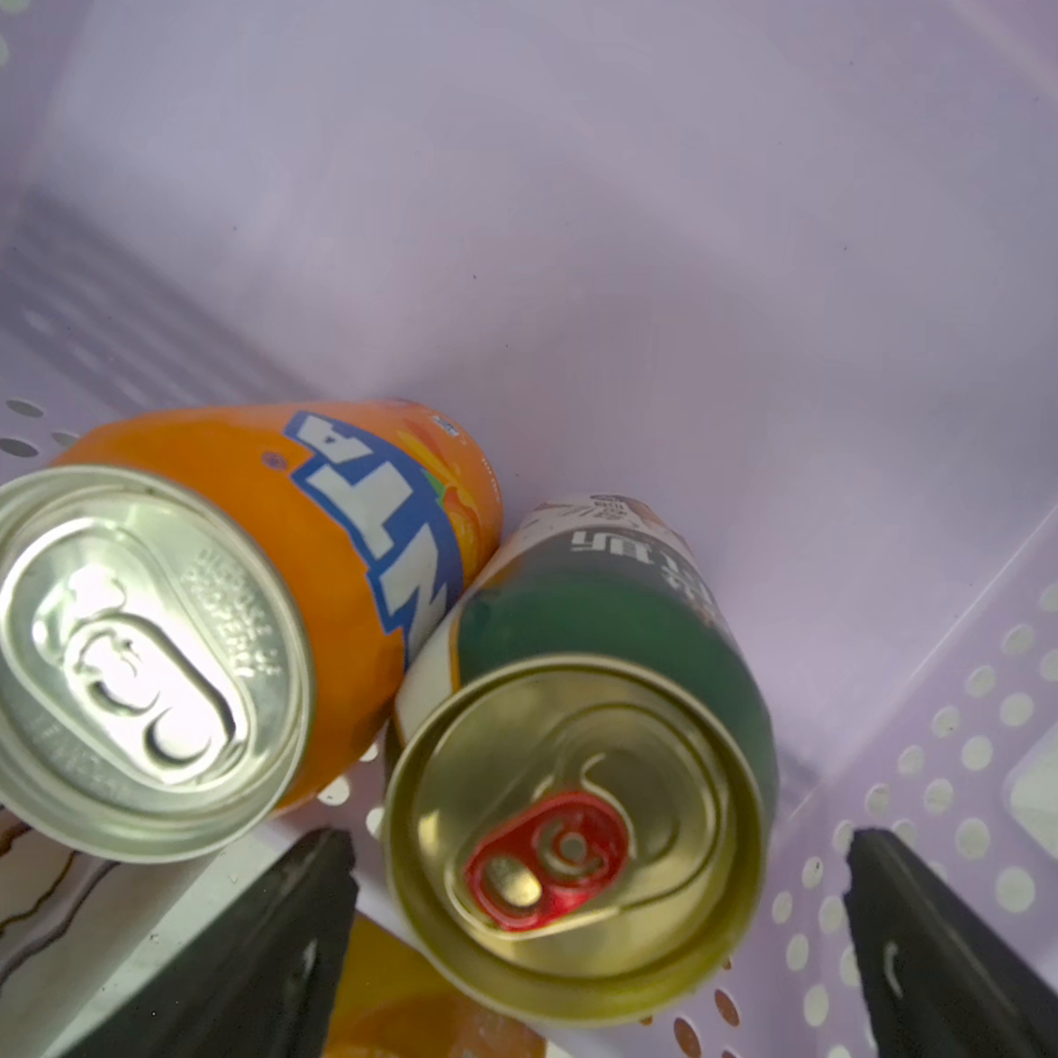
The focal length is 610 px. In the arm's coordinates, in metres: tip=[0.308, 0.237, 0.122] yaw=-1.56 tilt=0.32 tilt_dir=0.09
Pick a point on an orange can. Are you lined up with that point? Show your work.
Orange can: pixel (187, 598)
Going straight down, the gripper lands at: (602, 863)
Offset right in the image ≈ -0.058 m
Offset up in the image ≈ 0.041 m
Image right, in the arm's axes = (cos(yaw), sin(yaw)) = (cos(-1.56), sin(-1.56)) = (0.011, -1.000)
Image up, in the arm's axes = (-sin(yaw), cos(yaw)) = (1.000, 0.011)
Move = offset right · image right + offset up · image up = -0.058 · (0.011, -1.000) + 0.041 · (1.000, 0.011) = (0.040, 0.058) m
New position = tip + move = (0.308, 0.237) + (0.040, 0.058) = (0.348, 0.295) m
Length of the move = √(0.040² + 0.058²) = 0.070 m
Lined up (within 0.02 m)? 0.070 ≥ 0.02, so no
